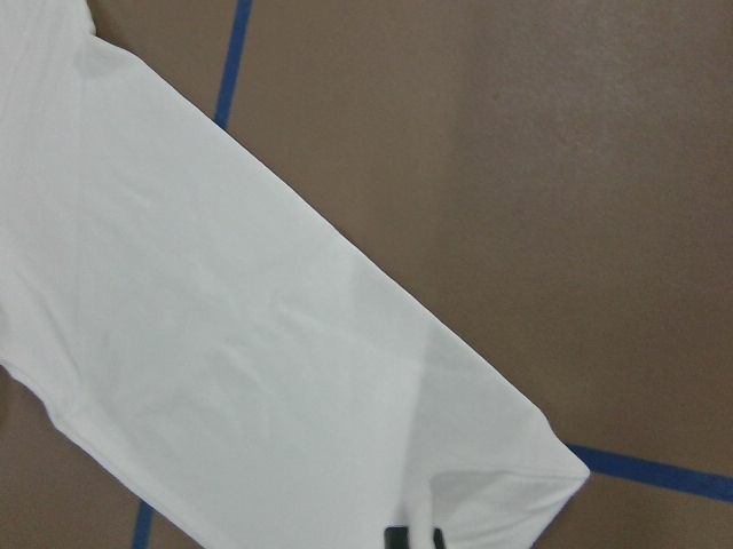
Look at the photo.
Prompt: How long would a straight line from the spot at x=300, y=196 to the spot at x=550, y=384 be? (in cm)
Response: 16.3 centimetres

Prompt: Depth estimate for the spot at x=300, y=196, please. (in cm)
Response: 29.6 centimetres

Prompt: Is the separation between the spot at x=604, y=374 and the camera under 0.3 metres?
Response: Yes

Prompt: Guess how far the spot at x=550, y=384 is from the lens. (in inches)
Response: 9.7 inches

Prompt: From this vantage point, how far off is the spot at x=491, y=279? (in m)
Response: 0.261 metres

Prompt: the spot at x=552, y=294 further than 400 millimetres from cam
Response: No

